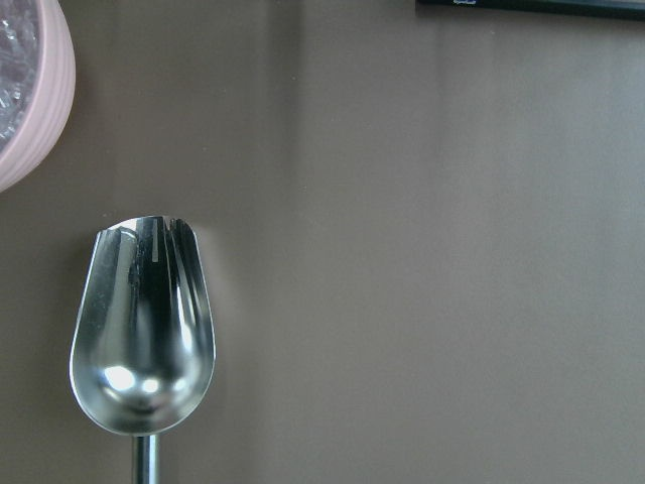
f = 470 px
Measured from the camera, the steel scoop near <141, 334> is 32 cm away.
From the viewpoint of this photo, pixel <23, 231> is 35 cm away.
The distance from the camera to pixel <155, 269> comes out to 33 cm.
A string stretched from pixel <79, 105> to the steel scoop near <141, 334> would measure 17 cm.
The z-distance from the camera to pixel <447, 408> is 35 cm.
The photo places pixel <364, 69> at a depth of 34 cm.
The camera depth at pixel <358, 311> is 35 cm.
